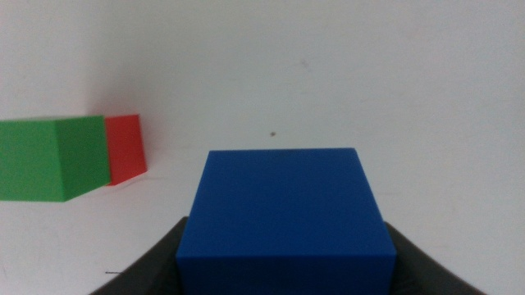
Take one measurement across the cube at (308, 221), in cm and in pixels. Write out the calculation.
Actual size ≈ 5.4 cm
Opposite edges: (187, 221), (383, 221)
Size in pixels = 383 - 187 = 196 px
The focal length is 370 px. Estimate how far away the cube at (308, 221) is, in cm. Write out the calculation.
Depth = focal length · actual size / size in pixels = 370 · 5.4 / 196 = 10.2 cm
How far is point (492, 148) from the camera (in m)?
0.272
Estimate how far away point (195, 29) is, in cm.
29.6
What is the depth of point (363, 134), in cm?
28.5
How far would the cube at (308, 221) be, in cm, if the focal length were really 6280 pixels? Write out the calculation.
Depth = focal length · actual size / size in pixels = 6280 · 5.4 / 196 = 173.0 cm
